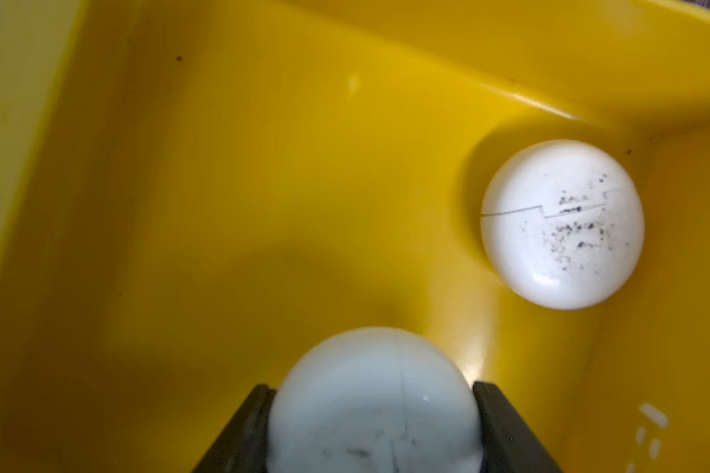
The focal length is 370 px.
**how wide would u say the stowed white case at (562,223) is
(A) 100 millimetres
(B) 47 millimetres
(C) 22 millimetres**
B

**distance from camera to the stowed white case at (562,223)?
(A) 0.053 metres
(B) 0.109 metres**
B

